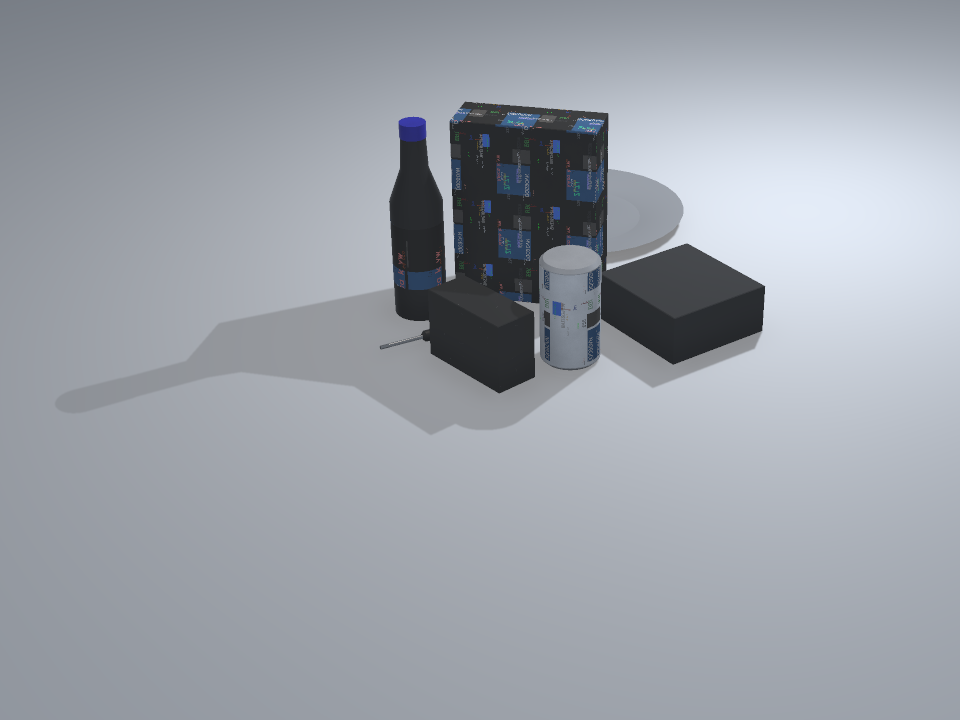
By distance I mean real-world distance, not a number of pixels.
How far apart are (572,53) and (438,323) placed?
0.99 m

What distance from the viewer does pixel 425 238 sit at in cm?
188.0

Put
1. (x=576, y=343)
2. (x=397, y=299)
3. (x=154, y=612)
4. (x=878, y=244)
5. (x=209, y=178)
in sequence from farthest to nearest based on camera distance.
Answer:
(x=209, y=178) > (x=878, y=244) > (x=397, y=299) > (x=576, y=343) > (x=154, y=612)

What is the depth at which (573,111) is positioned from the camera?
188.9 centimetres

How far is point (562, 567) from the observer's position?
152.1 centimetres

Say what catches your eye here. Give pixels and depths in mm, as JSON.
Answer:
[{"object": "bottle", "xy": [416, 225], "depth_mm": 1870}]

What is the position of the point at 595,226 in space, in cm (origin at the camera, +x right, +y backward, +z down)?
(12.9, -188.9, -14.9)

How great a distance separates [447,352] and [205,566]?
1.369 feet

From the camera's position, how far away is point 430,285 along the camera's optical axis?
191.1 centimetres

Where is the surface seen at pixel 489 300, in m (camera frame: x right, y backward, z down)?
(0.010, -1.797, -0.063)

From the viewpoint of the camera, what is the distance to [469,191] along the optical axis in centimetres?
191.2

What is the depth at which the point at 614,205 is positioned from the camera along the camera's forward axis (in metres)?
2.18

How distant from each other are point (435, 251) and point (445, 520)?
410 mm

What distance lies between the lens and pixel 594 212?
1.88 metres

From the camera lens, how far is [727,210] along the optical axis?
7.106 feet

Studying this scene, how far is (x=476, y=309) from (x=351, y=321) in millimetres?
211

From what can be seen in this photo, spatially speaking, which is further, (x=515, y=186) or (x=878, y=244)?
(x=878, y=244)

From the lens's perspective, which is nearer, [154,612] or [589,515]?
[154,612]
